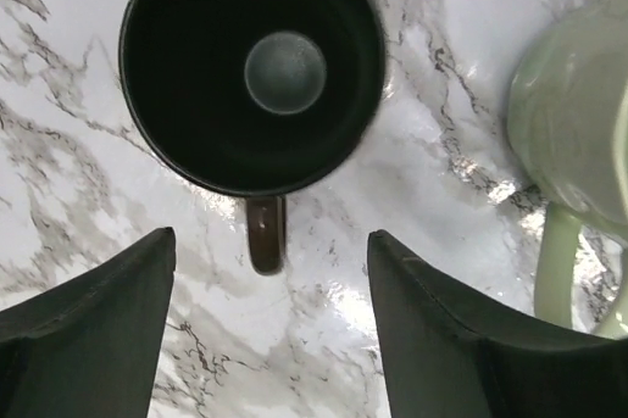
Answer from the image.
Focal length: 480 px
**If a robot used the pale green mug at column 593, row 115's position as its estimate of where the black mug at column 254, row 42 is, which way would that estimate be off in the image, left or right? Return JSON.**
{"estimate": "right"}

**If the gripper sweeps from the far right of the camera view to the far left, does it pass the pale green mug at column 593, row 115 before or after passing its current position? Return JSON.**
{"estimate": "before"}

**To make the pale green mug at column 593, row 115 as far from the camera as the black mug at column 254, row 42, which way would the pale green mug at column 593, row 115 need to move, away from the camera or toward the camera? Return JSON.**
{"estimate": "away from the camera"}

